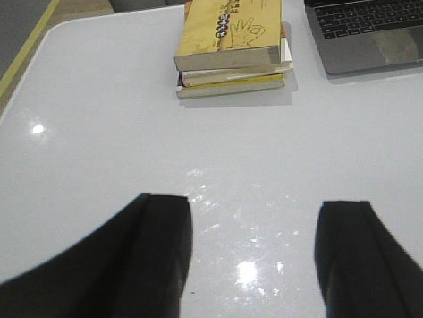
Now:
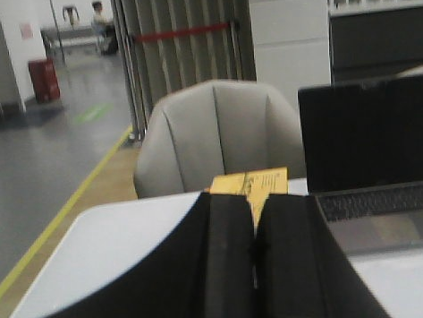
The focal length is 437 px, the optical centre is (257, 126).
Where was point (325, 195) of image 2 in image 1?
[324, 9]
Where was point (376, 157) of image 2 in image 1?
out of view
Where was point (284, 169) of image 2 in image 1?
out of view
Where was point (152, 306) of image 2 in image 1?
on the gripper
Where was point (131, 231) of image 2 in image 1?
[108, 48]
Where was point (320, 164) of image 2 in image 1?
out of view
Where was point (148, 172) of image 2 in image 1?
out of view
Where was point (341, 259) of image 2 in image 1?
on the gripper
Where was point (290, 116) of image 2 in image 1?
out of view
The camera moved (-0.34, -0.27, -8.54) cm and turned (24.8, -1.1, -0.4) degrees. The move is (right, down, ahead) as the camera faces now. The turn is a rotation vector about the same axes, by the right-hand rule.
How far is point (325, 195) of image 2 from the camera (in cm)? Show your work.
Match in image 1: (324, 9)
Lens distortion: small
With the camera's turn undone = (324, 9) rotated by (-24.8, 1.1, 0.4) degrees = (331, 202)
Shift in y = 202 − 195 = 7 px, too small to triangulate
Depth by eye ≈ 85.6 cm
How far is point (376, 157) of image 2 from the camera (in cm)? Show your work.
Match in image 1: out of view, so can't triangulate
Depth by eye ≈ 86.6 cm
